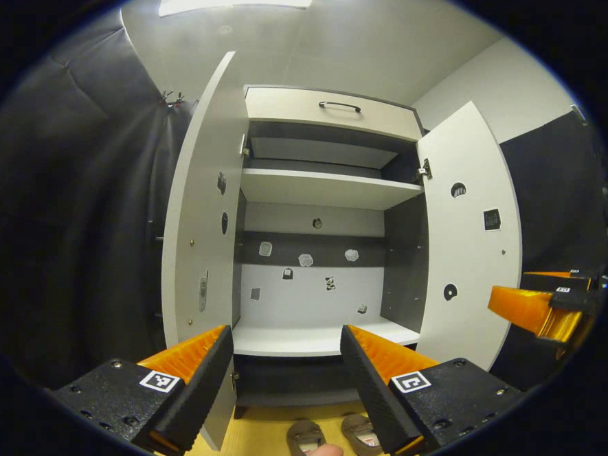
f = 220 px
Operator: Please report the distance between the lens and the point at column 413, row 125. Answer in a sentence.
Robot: From where the picture was taken, the point at column 413, row 125 is about 20.8 in away.
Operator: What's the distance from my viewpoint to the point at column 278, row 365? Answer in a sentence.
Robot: By my estimate, the point at column 278, row 365 is 22.9 in from the camera.
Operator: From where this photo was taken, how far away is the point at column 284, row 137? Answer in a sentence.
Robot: The camera is separated from the point at column 284, row 137 by 22.3 in.
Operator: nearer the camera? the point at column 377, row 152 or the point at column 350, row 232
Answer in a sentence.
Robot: Between the point at column 350, row 232 and the point at column 377, row 152, the nearer to the camera turns out to be the point at column 377, row 152.
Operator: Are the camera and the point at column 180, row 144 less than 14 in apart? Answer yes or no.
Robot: no
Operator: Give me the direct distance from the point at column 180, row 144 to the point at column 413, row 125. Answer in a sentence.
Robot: Between the point at column 180, row 144 and the point at column 413, row 125, the distance is 32.8 in.
